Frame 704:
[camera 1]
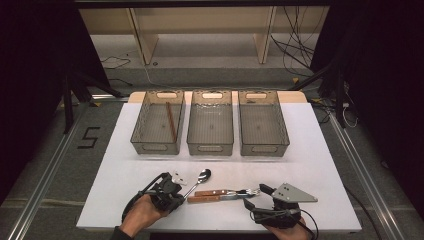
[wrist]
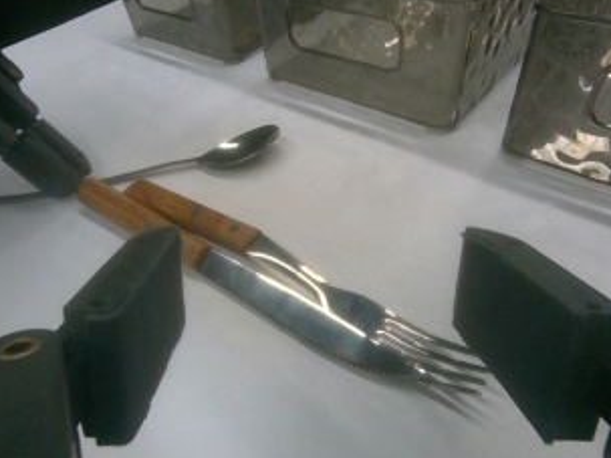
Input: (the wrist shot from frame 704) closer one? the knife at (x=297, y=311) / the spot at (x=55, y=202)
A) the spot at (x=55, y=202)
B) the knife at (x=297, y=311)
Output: B) the knife at (x=297, y=311)
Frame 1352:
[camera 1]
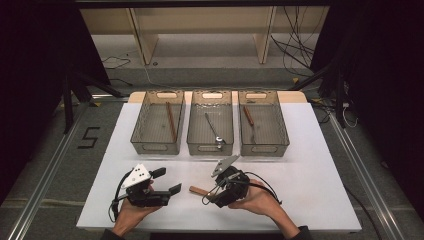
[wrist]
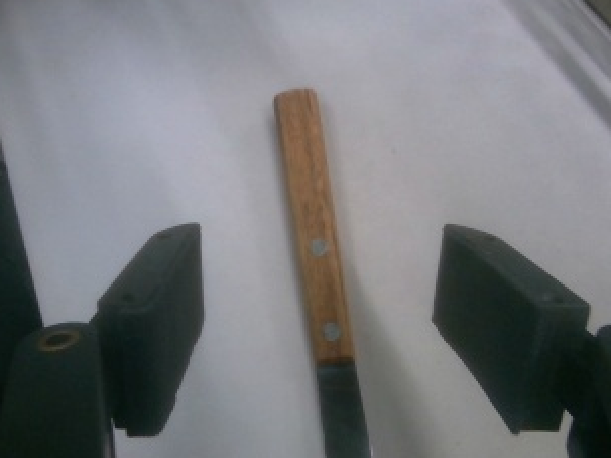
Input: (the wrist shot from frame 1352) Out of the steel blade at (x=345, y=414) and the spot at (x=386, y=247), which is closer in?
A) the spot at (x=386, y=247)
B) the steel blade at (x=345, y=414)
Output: B) the steel blade at (x=345, y=414)
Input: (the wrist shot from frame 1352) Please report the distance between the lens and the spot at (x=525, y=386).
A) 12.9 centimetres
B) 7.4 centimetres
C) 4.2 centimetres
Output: B) 7.4 centimetres
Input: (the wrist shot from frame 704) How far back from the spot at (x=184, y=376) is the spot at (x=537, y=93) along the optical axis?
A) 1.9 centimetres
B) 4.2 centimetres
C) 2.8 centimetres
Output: B) 4.2 centimetres
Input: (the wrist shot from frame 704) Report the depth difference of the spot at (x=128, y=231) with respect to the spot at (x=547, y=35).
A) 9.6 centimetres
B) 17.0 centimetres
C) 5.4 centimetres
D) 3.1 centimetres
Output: D) 3.1 centimetres
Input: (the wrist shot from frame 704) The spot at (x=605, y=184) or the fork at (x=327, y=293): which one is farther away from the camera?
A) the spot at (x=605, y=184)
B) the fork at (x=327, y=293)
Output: A) the spot at (x=605, y=184)
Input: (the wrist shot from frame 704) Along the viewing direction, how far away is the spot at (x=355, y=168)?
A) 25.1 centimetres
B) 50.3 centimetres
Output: A) 25.1 centimetres
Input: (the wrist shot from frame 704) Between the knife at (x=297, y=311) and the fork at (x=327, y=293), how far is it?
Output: 1.5 centimetres
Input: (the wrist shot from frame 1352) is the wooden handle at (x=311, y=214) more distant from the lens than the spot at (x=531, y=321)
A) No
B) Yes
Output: B) Yes
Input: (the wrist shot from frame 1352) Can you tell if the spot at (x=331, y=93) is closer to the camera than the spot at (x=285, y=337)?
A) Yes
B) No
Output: B) No
